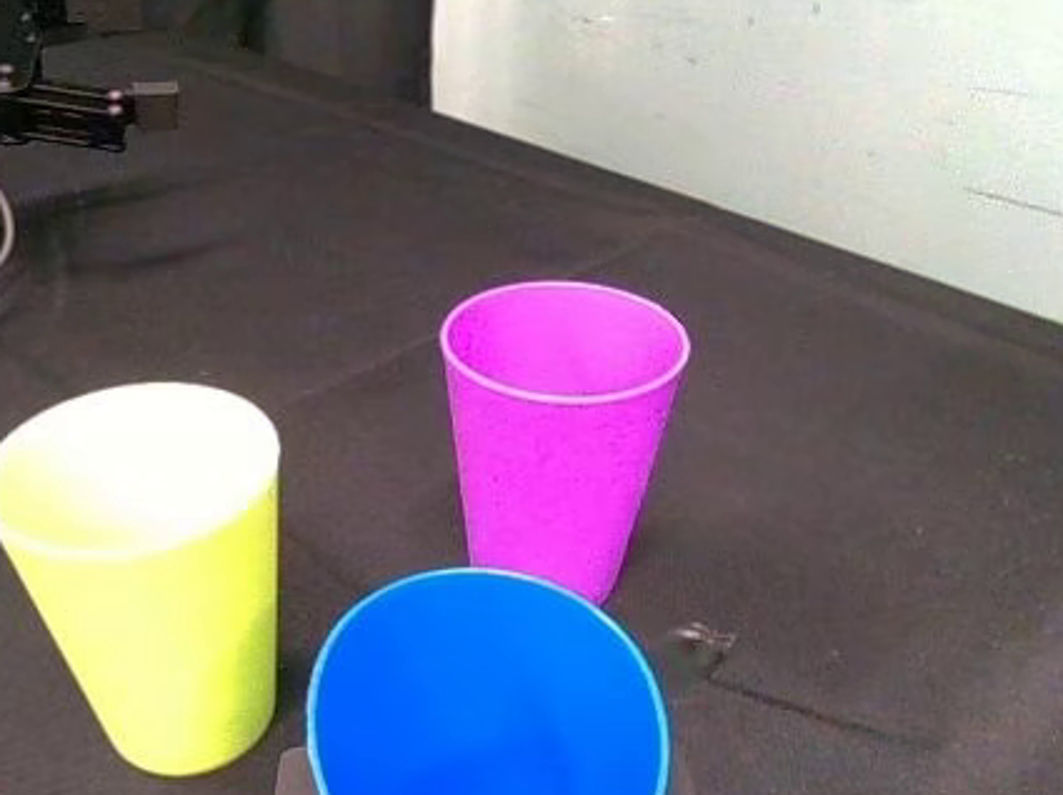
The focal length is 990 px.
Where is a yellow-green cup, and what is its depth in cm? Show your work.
Position in the image: (133, 498)
Opposite edges: (123, 755), (130, 385)
Size in the image = √((130 − 123)² + (755 − 385)²) = 370 px
True size ≈ 9.1 cm
Distance from the camera = focal length × true size / size in the image = 990 × 9.1 / 370 = 24.3 cm
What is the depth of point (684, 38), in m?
0.802
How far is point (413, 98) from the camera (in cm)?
89.3
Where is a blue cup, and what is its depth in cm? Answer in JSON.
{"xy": [488, 723], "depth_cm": 18.8}
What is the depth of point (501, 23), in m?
0.946
